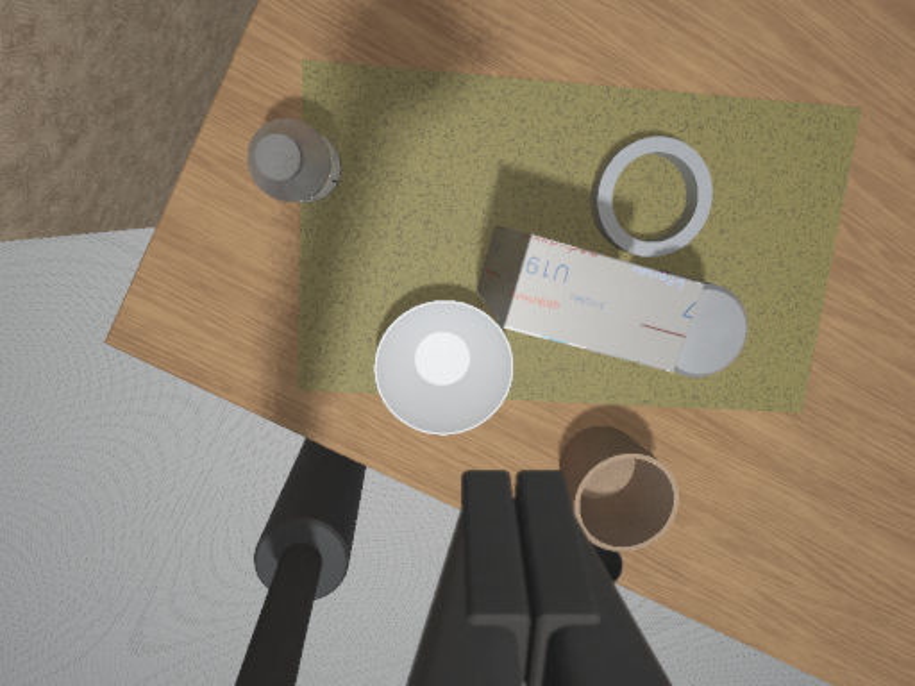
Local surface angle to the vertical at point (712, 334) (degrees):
90°
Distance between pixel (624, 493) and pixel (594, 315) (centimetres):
28.2 cm
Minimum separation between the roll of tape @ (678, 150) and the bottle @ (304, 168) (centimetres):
22.0 cm
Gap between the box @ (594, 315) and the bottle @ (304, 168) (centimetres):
14.0 cm
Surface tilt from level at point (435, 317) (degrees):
47°
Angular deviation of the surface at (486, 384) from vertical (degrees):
43°
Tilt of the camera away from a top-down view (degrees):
13°
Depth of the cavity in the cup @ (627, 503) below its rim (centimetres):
8.1 cm
